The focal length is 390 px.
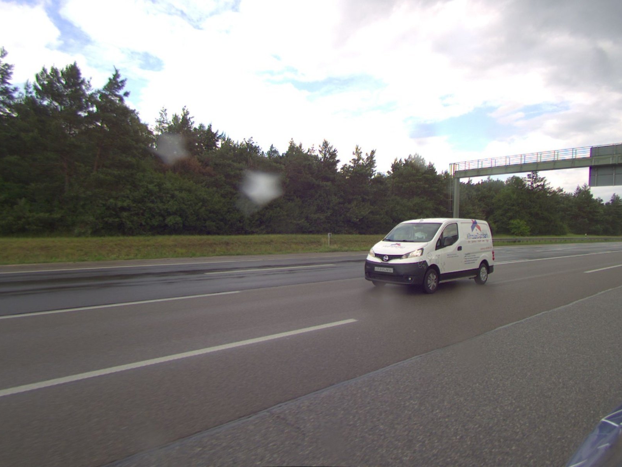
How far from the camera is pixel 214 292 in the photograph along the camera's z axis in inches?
348

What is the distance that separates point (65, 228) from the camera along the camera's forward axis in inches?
924

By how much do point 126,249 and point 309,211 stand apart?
62.6 ft

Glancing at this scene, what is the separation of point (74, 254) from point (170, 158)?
1429cm

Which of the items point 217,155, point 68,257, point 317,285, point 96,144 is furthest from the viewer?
point 217,155

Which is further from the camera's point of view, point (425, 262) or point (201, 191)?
point (201, 191)

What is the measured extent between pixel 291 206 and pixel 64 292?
28117 mm

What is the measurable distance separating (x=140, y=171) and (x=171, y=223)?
4.83m

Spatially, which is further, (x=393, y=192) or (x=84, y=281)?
(x=393, y=192)

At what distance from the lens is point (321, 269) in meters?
14.2

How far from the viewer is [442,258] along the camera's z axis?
31.3 ft

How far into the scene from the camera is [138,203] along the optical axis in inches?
1009

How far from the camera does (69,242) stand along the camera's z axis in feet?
68.8

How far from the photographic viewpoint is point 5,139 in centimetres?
2574

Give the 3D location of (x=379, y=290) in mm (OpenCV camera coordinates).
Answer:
(1647, 1324, 9345)

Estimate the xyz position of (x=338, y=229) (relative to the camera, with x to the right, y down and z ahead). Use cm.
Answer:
(278, -45, 3874)

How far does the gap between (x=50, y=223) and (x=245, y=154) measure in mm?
30773

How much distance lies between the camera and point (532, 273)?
13621mm

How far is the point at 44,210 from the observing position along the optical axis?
78.4 feet

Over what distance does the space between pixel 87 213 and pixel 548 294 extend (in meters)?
25.0

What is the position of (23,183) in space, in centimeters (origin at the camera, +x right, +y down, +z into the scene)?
(-1988, -336, 2628)

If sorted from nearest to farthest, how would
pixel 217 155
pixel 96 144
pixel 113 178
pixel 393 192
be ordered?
pixel 113 178, pixel 96 144, pixel 217 155, pixel 393 192

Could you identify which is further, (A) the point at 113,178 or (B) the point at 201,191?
(B) the point at 201,191
